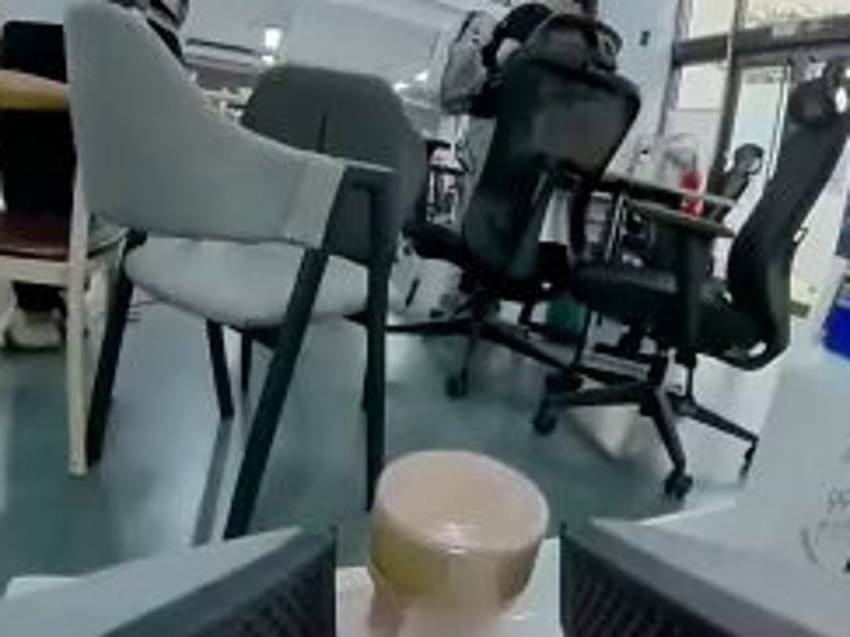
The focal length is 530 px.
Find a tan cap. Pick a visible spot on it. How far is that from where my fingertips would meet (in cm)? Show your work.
Where the fingertips would meet: pixel (492, 516), depth ≈ 11.0 cm
Tan cap: pixel (463, 533), depth ≈ 8.4 cm
Forward = object depth - fingertip depth = 8.4 - 11.0 = -2.6 cm
Right of the fingertips ≈ -0.7 cm
Down from the fingertips ≈ -0.9 cm
Straight-line distance = sqrt(forward^2 + right^2 + down^2) = sqrt((-2.6)^2 + (-0.7)^2 + (-0.9)^2) = 2.8 cm
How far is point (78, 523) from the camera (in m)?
0.714
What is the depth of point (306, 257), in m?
0.658
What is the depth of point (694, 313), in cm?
114.1
